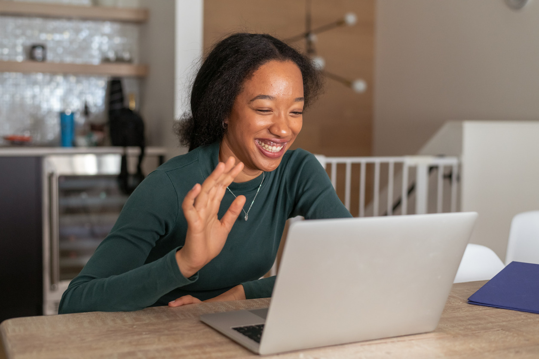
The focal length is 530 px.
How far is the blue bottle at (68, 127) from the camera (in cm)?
319.3
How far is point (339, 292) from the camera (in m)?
0.727
